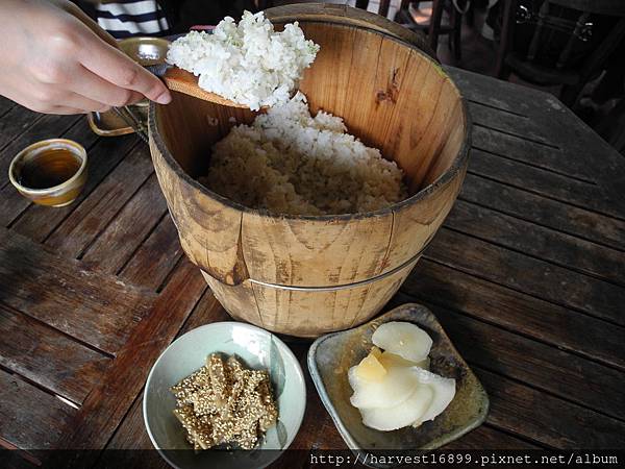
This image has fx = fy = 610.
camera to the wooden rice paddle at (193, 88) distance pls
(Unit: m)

0.49 meters, roughly.

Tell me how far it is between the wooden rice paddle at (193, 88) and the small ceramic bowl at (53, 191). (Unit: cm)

roughly 22 centimeters

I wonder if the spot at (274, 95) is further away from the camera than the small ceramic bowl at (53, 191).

no

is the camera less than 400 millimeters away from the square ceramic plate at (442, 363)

no

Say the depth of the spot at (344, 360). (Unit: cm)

Estimated at 52 centimeters.

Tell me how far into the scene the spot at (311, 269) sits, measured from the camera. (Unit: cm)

Estimated at 44 centimeters.

